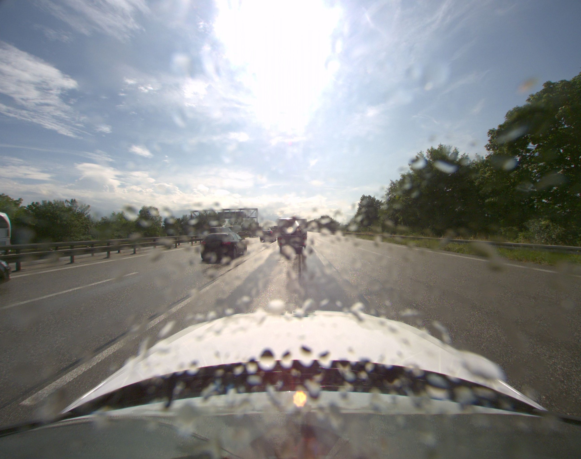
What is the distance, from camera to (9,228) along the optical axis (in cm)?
1702

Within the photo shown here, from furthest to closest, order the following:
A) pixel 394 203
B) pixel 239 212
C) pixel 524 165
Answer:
1. pixel 239 212
2. pixel 394 203
3. pixel 524 165

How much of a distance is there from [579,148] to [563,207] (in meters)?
4.72

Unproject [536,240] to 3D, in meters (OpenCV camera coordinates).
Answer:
(13.33, 0.67, 12.00)

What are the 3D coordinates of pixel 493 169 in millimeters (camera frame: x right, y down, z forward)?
(13230, -3827, 14471)

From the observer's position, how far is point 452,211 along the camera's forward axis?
20683mm

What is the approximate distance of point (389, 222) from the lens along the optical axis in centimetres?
3548

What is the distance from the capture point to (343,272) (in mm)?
7591

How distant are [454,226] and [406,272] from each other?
16.1m

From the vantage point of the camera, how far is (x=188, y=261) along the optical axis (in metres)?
10.9

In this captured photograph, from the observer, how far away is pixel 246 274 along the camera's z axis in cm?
730

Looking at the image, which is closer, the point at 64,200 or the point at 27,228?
the point at 27,228

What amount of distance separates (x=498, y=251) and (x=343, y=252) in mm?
7918

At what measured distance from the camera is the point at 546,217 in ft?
40.7

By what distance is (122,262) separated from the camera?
1048cm

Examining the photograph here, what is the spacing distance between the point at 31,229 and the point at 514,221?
37399 mm

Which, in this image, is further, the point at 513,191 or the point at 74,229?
the point at 74,229

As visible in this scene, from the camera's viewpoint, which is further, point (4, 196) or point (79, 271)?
point (4, 196)

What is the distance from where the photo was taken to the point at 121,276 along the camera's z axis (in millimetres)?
7220

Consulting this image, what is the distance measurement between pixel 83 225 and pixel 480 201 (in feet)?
185

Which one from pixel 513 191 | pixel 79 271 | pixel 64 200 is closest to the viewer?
pixel 79 271

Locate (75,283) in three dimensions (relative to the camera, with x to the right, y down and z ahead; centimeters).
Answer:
(-638, 159, 635)

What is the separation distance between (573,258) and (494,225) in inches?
365
